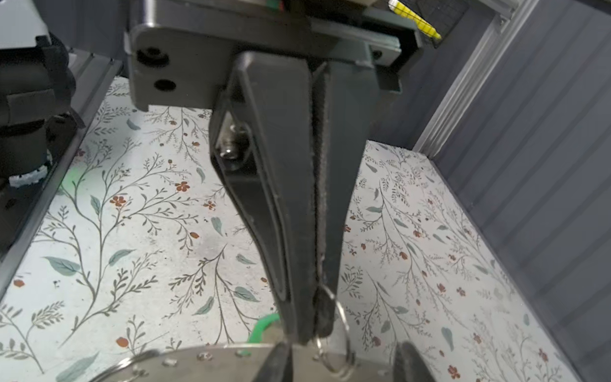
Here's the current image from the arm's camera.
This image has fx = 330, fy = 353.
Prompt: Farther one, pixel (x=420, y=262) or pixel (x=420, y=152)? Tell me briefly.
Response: Probably pixel (x=420, y=152).

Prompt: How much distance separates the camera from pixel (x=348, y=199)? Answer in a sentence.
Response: That's 4.1 inches.

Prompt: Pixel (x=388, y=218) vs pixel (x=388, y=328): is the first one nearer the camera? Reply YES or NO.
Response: NO

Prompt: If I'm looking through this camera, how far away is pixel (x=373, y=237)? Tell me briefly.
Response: Roughly 21.4 inches from the viewpoint.

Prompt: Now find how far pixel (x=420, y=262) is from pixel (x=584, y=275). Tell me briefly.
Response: 11.1 inches

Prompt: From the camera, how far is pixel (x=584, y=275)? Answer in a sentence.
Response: That's 20.2 inches.

